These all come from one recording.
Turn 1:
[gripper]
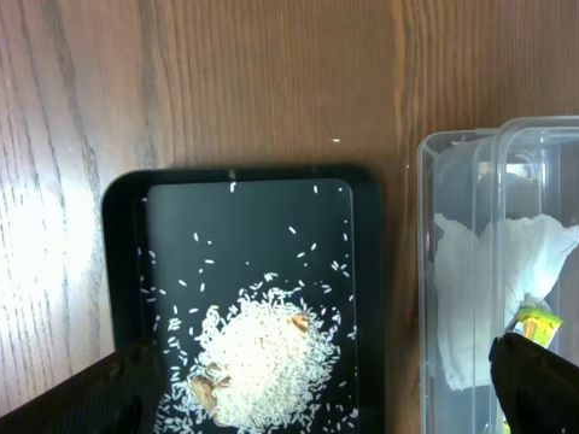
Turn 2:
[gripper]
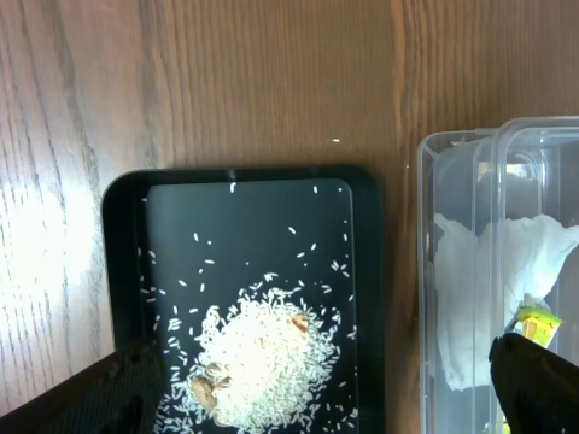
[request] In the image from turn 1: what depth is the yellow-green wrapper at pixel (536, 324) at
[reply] Roughly 32.7 centimeters.
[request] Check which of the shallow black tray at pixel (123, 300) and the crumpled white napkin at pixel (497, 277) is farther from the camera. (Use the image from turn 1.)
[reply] The shallow black tray is more distant.
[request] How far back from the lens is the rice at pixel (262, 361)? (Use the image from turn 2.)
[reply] Estimated at 31.9 centimeters.
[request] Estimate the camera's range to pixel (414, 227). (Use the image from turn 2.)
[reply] Its depth is about 33.6 centimeters.
